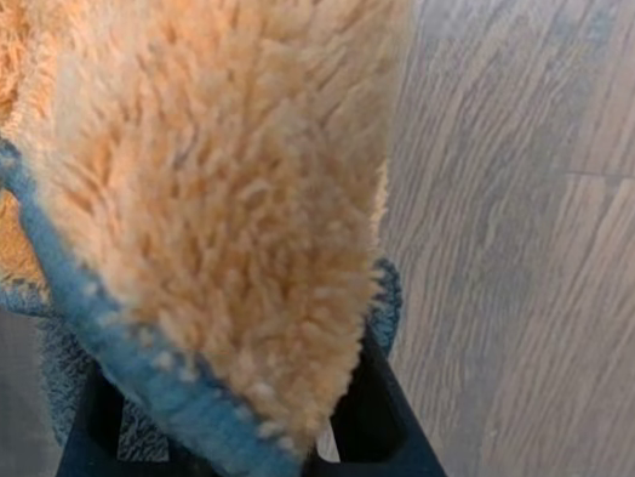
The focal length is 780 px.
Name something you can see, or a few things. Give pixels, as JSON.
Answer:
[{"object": "cloth", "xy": [202, 111]}]

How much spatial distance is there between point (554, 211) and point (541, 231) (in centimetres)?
1.3

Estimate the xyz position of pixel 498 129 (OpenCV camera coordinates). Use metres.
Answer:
(0.090, -0.056, 0.432)

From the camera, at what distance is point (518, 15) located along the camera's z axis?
1.336 feet

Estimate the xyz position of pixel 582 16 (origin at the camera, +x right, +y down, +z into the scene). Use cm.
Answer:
(12.5, -10.8, 41.3)

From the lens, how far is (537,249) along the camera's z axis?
0.469m

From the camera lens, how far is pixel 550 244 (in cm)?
47.0

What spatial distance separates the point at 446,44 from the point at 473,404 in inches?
9.04

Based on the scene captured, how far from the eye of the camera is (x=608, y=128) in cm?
44.4

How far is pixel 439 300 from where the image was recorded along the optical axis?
1.558 ft

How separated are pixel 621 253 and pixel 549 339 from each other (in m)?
0.064

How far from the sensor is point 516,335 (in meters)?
0.495

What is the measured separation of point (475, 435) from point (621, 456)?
102 millimetres

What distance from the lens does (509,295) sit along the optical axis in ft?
1.578

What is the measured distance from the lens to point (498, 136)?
1.425ft
